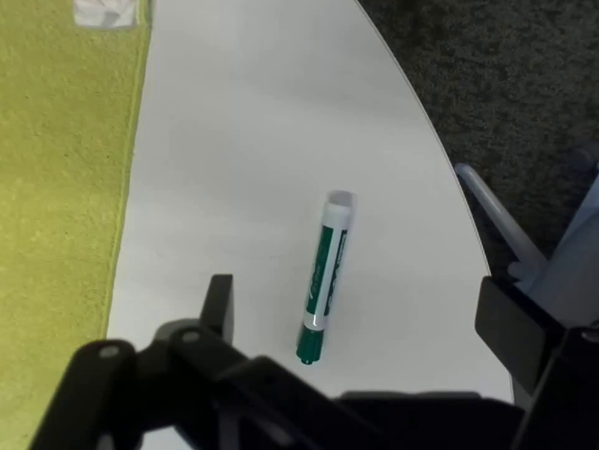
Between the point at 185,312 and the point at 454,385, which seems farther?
the point at 454,385

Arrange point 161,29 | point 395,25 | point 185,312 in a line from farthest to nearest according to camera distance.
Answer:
point 395,25
point 185,312
point 161,29

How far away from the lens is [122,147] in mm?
292

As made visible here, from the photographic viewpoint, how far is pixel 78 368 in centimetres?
9.8

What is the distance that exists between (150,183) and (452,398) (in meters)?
0.251

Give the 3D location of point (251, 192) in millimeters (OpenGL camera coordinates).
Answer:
(-34, 22, -317)

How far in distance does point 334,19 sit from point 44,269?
0.249 meters

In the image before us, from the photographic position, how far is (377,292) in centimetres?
35.5

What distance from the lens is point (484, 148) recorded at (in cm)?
120.1

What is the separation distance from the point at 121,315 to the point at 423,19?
104.6cm

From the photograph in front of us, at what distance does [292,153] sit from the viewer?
0.316 metres

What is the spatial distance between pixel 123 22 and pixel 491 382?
39.3 centimetres

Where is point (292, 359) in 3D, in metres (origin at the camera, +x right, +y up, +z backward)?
(-0.006, -0.104, -0.355)

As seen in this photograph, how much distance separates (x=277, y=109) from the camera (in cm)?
30.6

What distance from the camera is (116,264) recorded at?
30.9 cm

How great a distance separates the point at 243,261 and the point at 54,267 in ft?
0.419

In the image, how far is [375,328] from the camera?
1.190 feet

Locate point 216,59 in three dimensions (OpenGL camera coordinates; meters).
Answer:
(-0.053, 0.106, -0.291)

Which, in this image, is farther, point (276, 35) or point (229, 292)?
point (276, 35)

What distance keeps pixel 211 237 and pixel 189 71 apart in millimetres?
111

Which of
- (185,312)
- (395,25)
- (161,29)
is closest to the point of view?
(161,29)

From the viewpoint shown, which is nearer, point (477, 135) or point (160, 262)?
point (160, 262)

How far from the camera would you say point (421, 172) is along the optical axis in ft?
1.099
